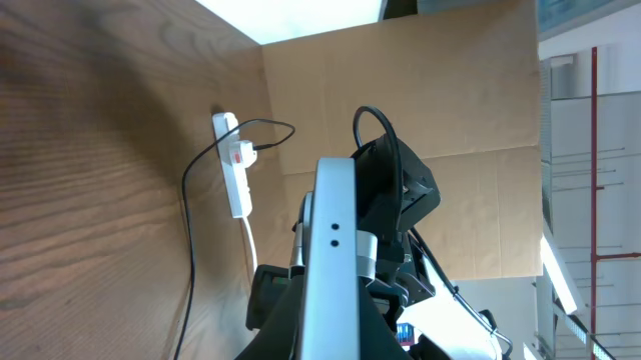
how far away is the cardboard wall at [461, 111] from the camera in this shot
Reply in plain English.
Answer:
The range from the camera to the cardboard wall at [461, 111] is 36.9 inches.
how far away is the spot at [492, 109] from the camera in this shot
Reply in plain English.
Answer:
The range from the camera to the spot at [492, 109] is 36.3 inches.
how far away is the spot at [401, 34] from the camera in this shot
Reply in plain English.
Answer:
The range from the camera to the spot at [401, 34] is 36.3 inches.
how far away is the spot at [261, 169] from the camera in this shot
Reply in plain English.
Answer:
The range from the camera to the spot at [261, 169] is 34.5 inches.
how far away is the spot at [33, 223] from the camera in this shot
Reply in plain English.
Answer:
The range from the camera to the spot at [33, 223] is 10.2 inches.
